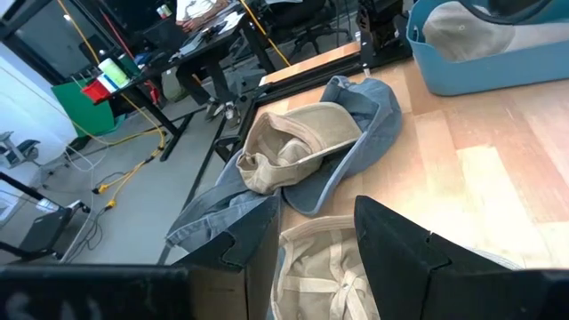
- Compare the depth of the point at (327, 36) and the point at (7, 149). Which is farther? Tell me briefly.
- It's the point at (7, 149).
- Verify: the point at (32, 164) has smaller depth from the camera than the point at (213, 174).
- no
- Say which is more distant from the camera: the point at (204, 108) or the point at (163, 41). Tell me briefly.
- That's the point at (204, 108).
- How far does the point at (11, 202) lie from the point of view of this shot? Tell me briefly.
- It's roughly 3.06 m from the lens.
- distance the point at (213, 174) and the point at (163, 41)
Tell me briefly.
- About 1.14 m.
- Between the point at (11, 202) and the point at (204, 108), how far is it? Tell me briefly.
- It comes to 2.29 m.
